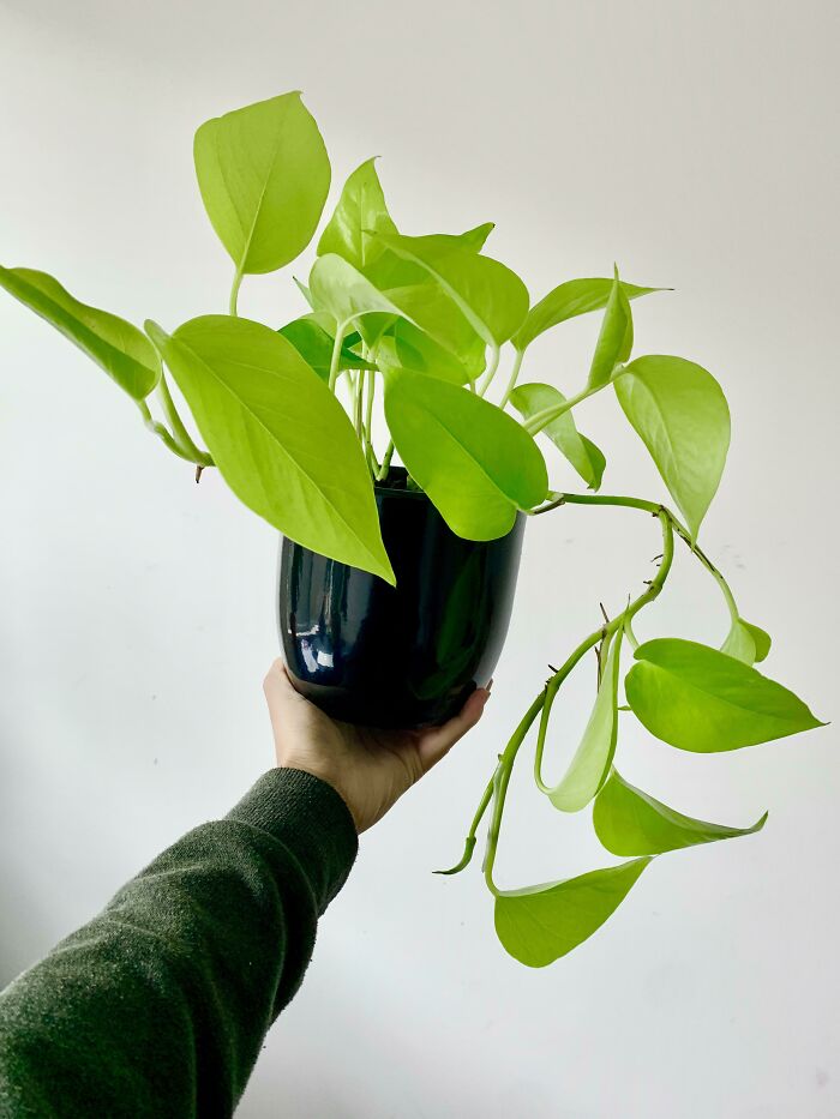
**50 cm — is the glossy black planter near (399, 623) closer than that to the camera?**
No

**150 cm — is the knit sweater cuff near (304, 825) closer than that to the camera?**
Yes

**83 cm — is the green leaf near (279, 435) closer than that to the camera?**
Yes

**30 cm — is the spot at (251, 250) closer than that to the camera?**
No

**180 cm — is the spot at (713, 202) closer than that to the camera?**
Yes

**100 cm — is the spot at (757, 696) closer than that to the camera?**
Yes

